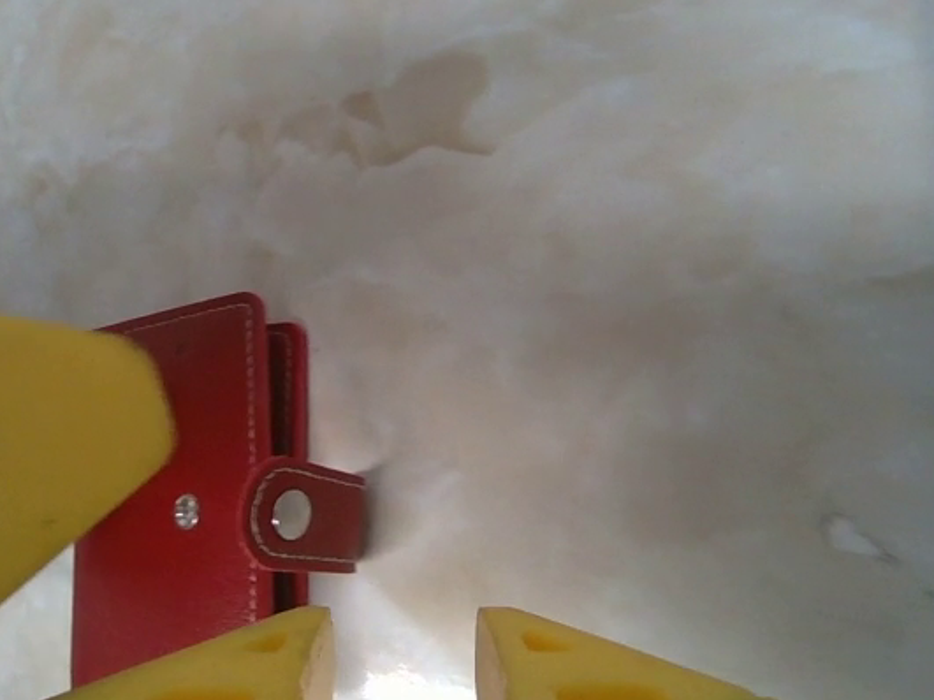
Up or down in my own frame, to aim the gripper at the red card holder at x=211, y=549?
down
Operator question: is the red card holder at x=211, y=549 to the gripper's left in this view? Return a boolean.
true
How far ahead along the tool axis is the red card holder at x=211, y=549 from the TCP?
about 2.4 inches
